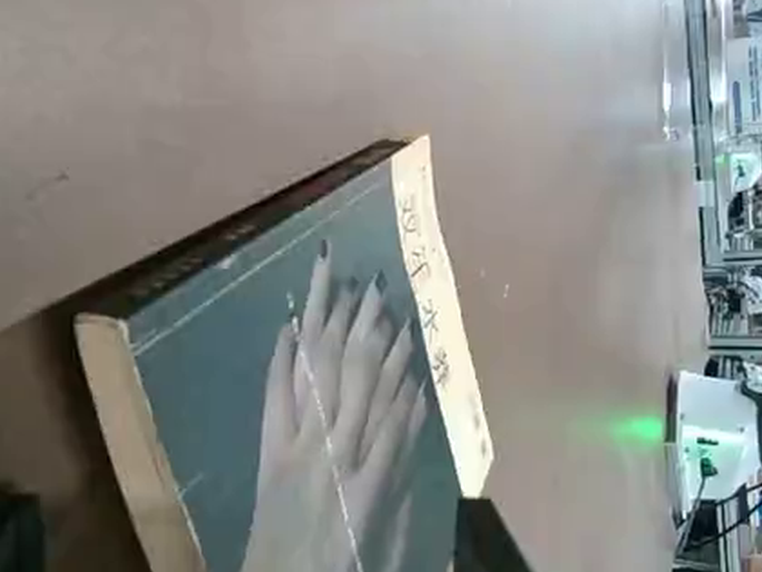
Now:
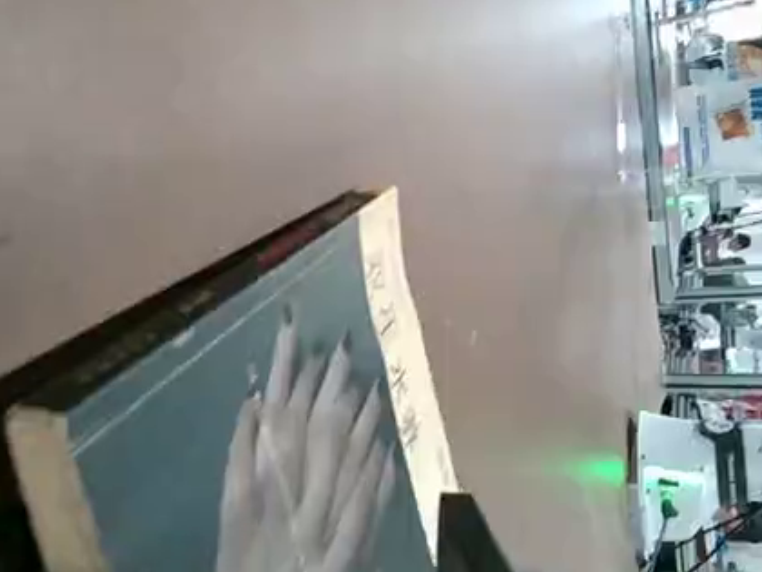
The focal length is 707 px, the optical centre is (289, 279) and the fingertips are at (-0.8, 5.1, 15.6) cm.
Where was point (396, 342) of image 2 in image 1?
[428, 284]
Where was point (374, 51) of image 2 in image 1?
[408, 3]
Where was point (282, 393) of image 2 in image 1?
[318, 321]
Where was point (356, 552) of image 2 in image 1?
[388, 474]
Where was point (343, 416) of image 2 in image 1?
[376, 347]
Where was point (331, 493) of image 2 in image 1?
[364, 416]
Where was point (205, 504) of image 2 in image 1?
[248, 415]
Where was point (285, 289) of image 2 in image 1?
[321, 225]
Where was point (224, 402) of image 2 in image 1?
[264, 325]
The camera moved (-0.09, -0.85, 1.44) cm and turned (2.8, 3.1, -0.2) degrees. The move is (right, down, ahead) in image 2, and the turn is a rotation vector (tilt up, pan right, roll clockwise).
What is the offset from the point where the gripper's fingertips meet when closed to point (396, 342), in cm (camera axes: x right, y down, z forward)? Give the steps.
In image 1: (428, 284)
Lens distortion: small
With the camera's turn undone = (428, 284) rotated by (-2.8, -3.1, 0.2) degrees = (389, 319)
Parallax in y = 319 - 342 = -23 px
Pixels from centre = 319 - 279 = 40 px
Depth = (focal length × move down - pixels from centre × move ahead) / parallax = (707 × (-0.85) - 40 × 1.44) / (-23) = (-600.95 - 57.6) / (-23) = -658.55 / (-23) = 28.6 cm
Right of the camera = (x - centre x) × depth / focal length = (396 - 289) × 28.6 / 707 = 4.3 cm
Down from the camera = (y - centre y) × depth / focal length = (342 - 279) × 28.6 / 707 = 2.5 cm
Offset = (right, down, depth) - fingertips = (4.3, 2.5, 28.6) - (-0.8, 5.1, 15.6) = (5.1, -2.6, 13.0) cm
Is that point where the fingertips would close? no
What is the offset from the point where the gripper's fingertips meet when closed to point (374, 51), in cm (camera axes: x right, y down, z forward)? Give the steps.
In image 1: (408, 3)
Lens distortion: small
With the camera's turn undone = (408, 3) rotated by (-2.8, -3.1, 0.2) degrees = (368, 44)
Parallax in y = 44 - 51 = -7 px, too small to triangulate
Depth by eye ≈ 32.8 cm
Right of the camera = (x - centre x) × depth / focal length = (374 - 289) × 32.8 / 707 = 3.9 cm
Down from the camera = (y - centre y) × depth / focal length = (51 - 279) × 32.8 / 707 = -10.6 cm
Offset = (right, down, depth) - fingertips = (3.9, -10.6, 32.8) - (-0.8, 5.1, 15.6) = (4.7, -15.7, 17.2) cm
Is that point where the fingertips would close? no
